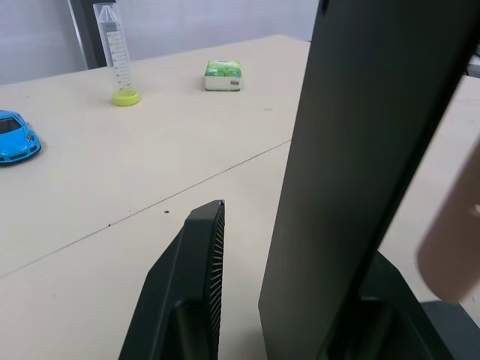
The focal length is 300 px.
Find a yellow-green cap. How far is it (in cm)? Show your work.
Position in the image: (124, 97)
Edge pixels: (113, 99), (139, 96)
Size in pixels = sqrt((139 - 113)^2 + (99 - 96)^2) = 26 px
True size ≈ 3.2 cm
Distance = focal length * true size / size in pixels = 300 * 3.2 / 26 = 36.9 cm
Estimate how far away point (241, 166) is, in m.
0.275
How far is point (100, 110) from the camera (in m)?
0.377
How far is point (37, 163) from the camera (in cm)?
27.8
